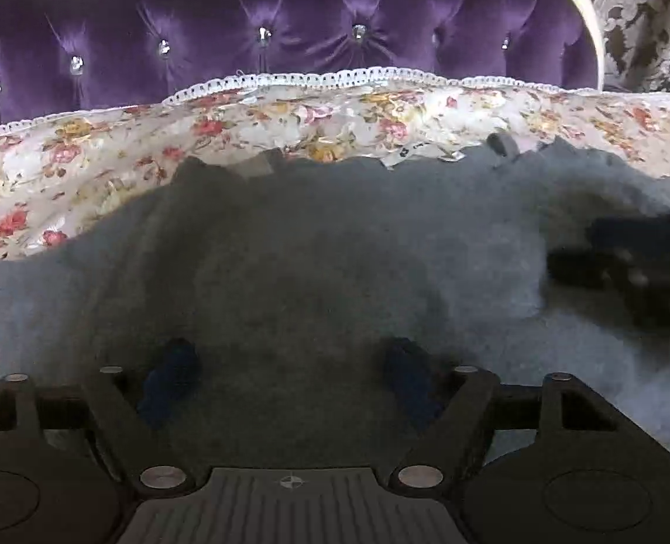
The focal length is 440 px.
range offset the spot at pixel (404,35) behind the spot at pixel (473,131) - 7 cm.
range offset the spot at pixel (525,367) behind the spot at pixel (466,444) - 6 cm.
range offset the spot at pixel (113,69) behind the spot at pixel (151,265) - 18 cm.
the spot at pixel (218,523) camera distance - 5 cm.
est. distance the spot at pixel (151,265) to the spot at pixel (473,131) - 26 cm.
